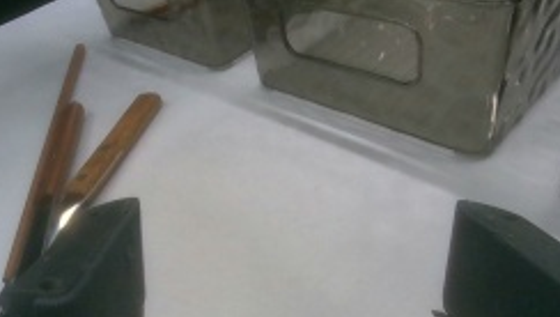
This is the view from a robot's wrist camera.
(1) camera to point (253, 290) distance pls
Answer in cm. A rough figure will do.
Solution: 20 cm
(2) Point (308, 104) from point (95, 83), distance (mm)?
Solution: 170 mm
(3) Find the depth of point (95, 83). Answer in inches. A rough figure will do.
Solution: 15 in
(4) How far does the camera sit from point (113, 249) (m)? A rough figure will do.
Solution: 0.08 m
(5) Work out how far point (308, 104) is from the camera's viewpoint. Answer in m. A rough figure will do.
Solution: 0.30 m
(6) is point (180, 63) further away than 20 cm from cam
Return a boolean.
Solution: True
